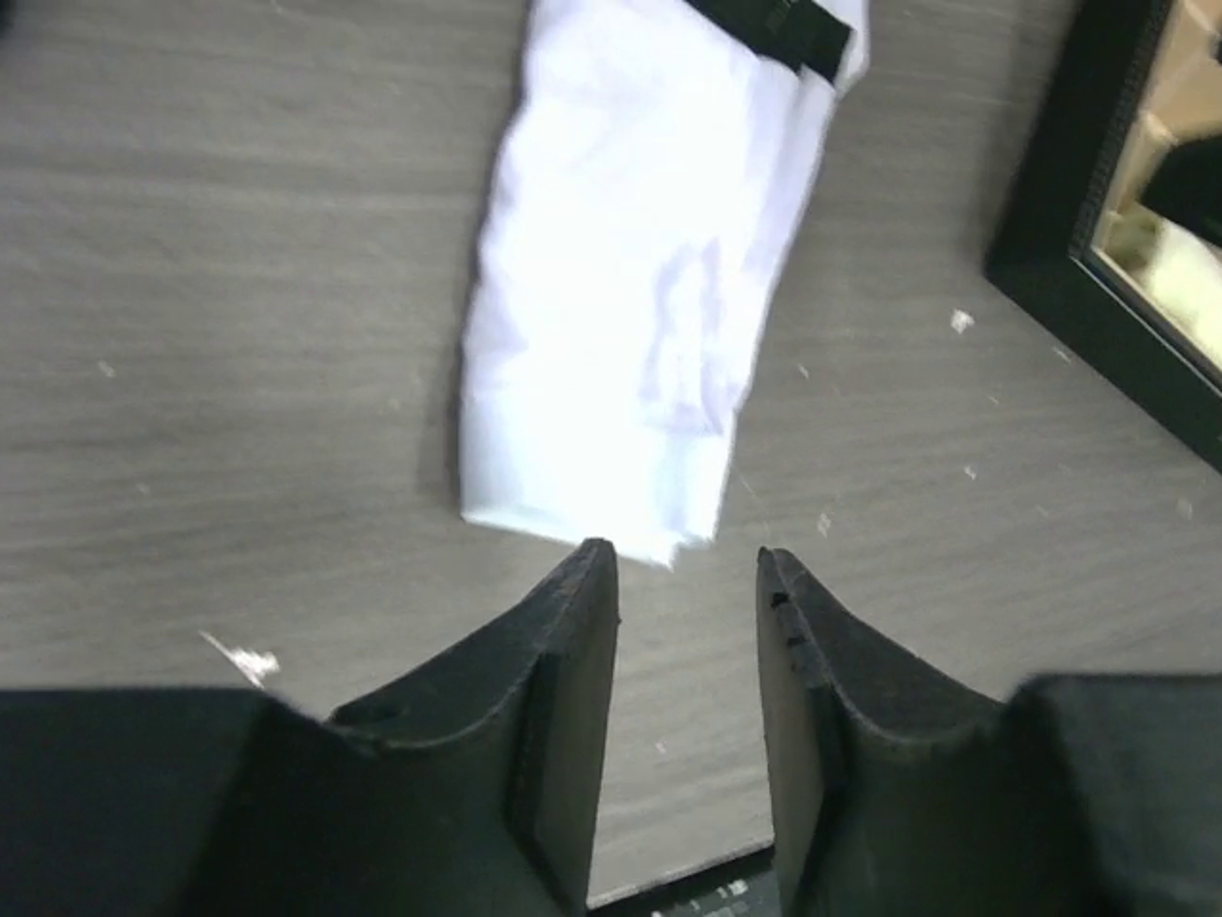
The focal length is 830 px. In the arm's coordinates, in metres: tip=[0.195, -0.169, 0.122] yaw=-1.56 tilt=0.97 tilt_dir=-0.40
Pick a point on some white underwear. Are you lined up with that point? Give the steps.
White underwear: at (665, 134)
Going straight down, the gripper lands at: (518, 522)
Error right in the image ≈ 0.044 m
Error up in the image ≈ 0.116 m
Image right, in the arm's axes = (cos(yaw), sin(yaw)) = (cos(-1.56), sin(-1.56)) = (0.011, -1.000)
Image up, in the arm's axes = (-sin(yaw), cos(yaw)) = (1.000, 0.011)
Move = error right × image right + error up × image up = 0.044 × (0.011, -1.000) + 0.116 × (1.000, 0.011) = (0.116, -0.043) m
New position = tip + move = (0.195, -0.169) + (0.116, -0.043) = (0.311, -0.212) m
Distance to move = √(0.116² + (-0.043)²) = 0.124 m
Lined up (within 0.02 m)? 0.124 ≥ 0.02, so no
